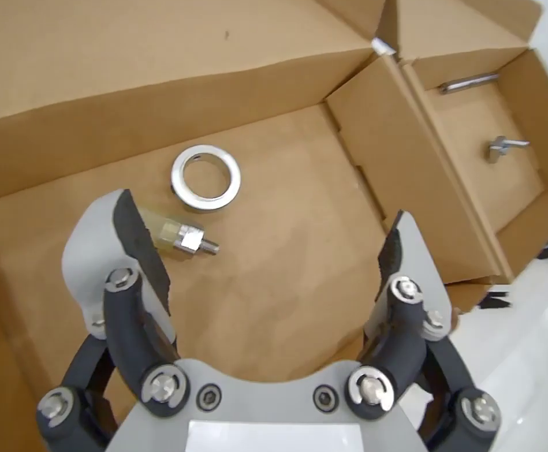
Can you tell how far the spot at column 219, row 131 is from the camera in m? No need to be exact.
0.22 metres.
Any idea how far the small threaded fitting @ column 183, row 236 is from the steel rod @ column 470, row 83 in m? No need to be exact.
0.43 metres.
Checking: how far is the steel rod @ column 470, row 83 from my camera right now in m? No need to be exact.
0.37 metres.
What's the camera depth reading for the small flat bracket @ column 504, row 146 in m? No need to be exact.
0.36 metres.
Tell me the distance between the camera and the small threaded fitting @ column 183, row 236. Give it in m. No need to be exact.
0.18 metres.
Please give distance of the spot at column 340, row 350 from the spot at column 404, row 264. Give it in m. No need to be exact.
0.15 metres.
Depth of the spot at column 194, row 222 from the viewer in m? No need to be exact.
0.19 metres.
